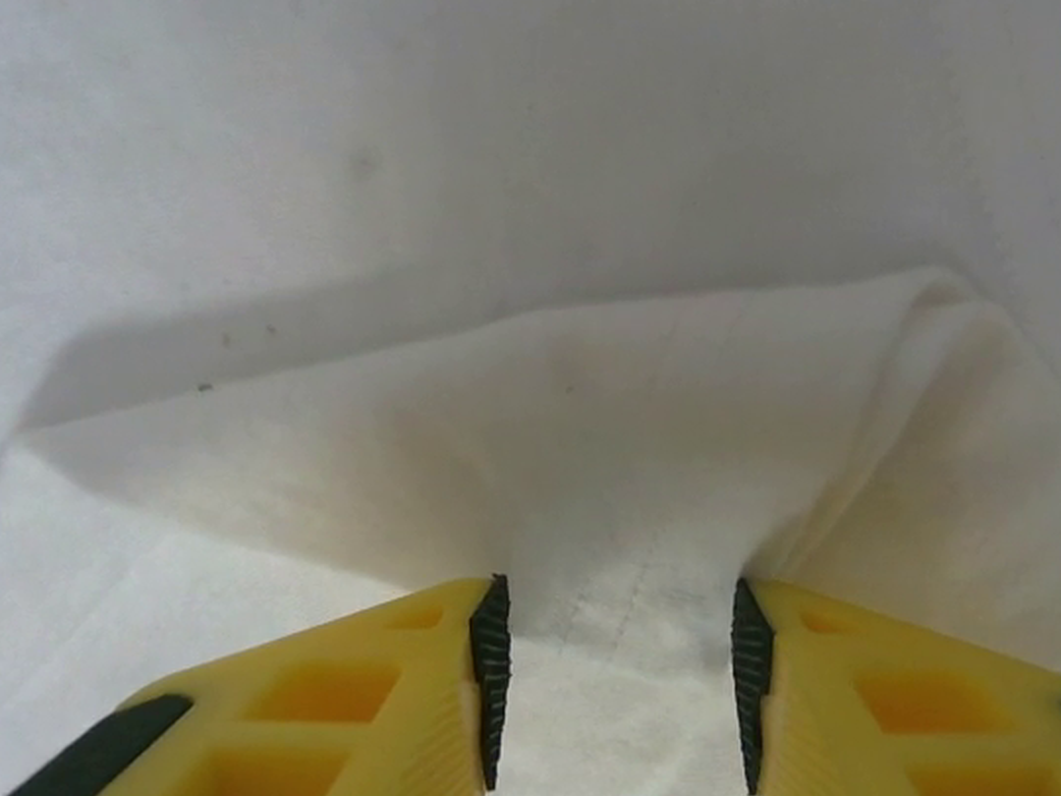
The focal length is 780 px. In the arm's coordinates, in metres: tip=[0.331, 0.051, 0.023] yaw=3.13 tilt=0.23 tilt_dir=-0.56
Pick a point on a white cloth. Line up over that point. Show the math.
White cloth: pixel (315, 116)
Where the gripper would land: (632, 582)
Gap right in the picture ≈ -0.038 m
Gap up in the picture ≈ 0.058 m
Picture right, in the arm's axes = (cos(yaw), sin(yaw)) = (cos(3.13), sin(3.13)) = (-1.000, 0.012)
Picture up, in the arm's axes = (-sin(yaw), cos(yaw)) = (-0.012, -1.000)
Move = gap right * picture right + gap up * picture up = -0.038 * (-1.000, 0.012) + 0.058 * (-0.012, -1.000) = (0.037, -0.058) m
Goal = tip + move = (0.331, 0.051) + (0.037, -0.058) = (0.368, -0.007) m
Length of the move = sqrt(0.037^2 + (-0.058)^2) = 0.069 m
Already lined up (within 0.02 m)? 0.069 >= 0.02, so no
